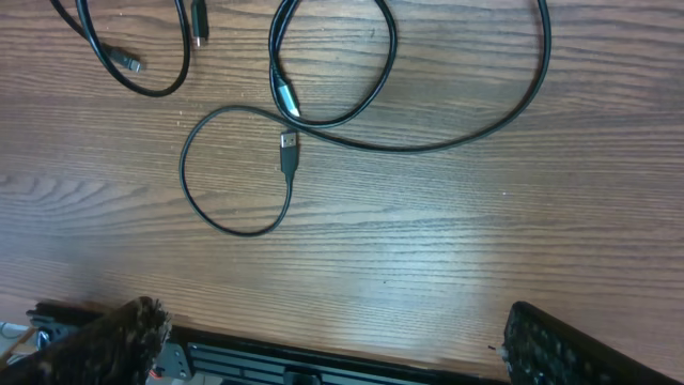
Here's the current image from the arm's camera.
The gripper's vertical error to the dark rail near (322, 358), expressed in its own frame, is 27.9 cm down.
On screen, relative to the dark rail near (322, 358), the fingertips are higher.
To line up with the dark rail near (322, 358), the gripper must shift left.
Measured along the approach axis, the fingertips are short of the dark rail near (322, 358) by 21.7 cm.
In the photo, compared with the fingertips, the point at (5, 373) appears lower.
